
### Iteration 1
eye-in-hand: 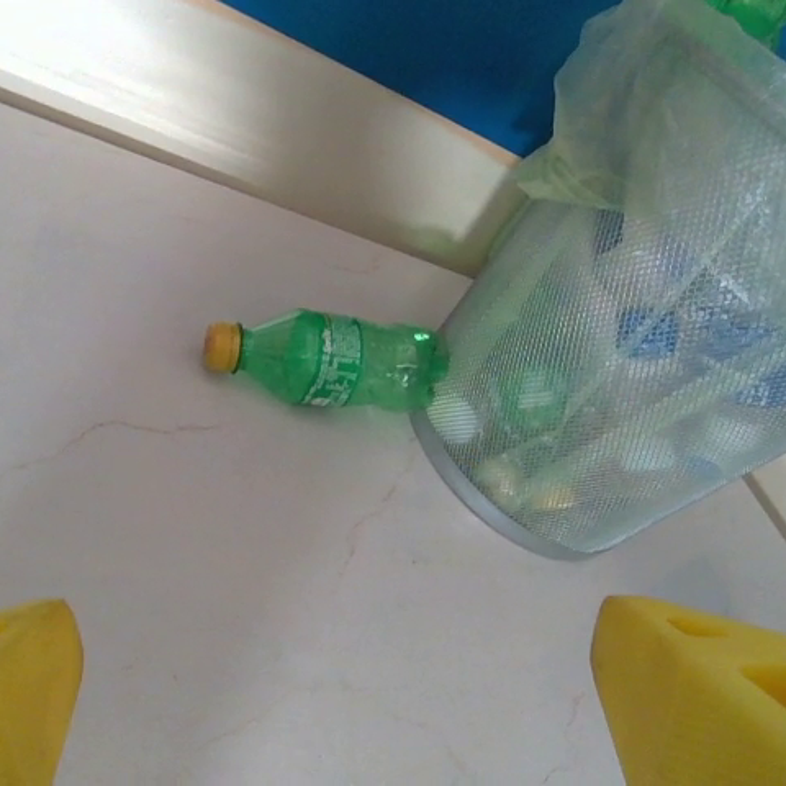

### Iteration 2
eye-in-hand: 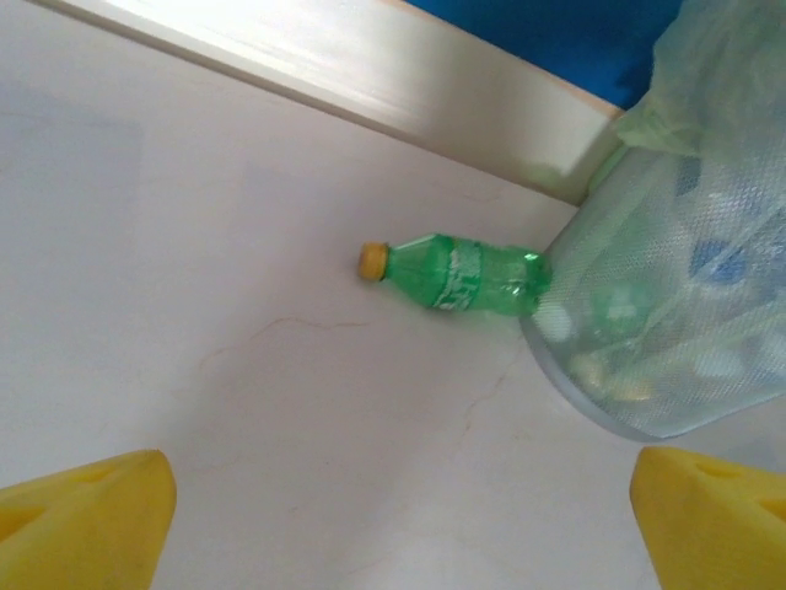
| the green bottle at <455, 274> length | 16.2 cm |
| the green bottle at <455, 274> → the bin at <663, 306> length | 15.0 cm |
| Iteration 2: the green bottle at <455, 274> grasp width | 5.9 cm |
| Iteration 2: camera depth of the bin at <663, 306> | 33.8 cm |
